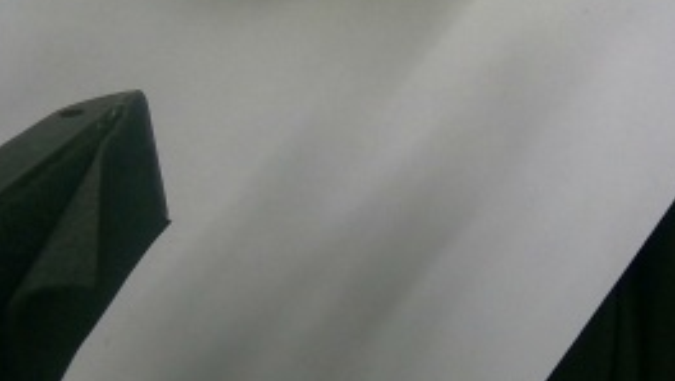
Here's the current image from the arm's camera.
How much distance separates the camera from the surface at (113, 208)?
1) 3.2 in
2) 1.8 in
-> 1)
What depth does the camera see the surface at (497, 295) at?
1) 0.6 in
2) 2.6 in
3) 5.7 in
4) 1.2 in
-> 3)
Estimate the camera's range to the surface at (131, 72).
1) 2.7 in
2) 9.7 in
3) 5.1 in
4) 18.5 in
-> 3)
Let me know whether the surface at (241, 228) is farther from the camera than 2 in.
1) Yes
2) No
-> 1)
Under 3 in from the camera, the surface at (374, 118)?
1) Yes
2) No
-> 2)
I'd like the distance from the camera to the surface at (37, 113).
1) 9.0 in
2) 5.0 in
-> 2)
